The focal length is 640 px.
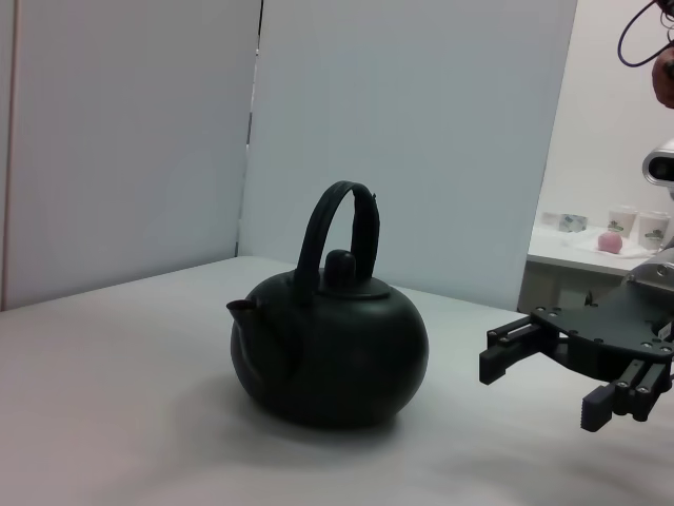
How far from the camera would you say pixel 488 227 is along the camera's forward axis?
80.2 cm

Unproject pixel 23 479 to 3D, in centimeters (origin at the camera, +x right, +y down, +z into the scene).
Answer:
(-15.0, 11.0, 31.7)

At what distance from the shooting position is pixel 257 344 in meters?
0.362

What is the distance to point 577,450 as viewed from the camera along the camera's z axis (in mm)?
427

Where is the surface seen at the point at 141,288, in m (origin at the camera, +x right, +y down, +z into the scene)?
(-0.201, 0.035, 0.690)

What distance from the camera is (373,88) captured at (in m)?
0.819

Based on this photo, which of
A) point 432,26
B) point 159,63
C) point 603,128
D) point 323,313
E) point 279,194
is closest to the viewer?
point 323,313

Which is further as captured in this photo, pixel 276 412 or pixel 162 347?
pixel 162 347

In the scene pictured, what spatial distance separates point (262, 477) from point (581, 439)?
0.233m

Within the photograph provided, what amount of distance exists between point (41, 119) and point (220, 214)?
32.6 centimetres

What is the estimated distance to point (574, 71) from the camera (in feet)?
7.512

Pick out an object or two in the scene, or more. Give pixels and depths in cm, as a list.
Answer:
- teapot (332,352): 37.9 cm

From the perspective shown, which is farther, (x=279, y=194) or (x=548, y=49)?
(x=279, y=194)

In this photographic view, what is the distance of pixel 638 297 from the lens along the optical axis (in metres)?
0.407

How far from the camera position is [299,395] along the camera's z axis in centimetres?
38.3

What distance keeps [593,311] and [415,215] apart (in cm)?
44.5

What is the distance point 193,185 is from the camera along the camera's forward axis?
0.786m

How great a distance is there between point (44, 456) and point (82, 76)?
0.375m
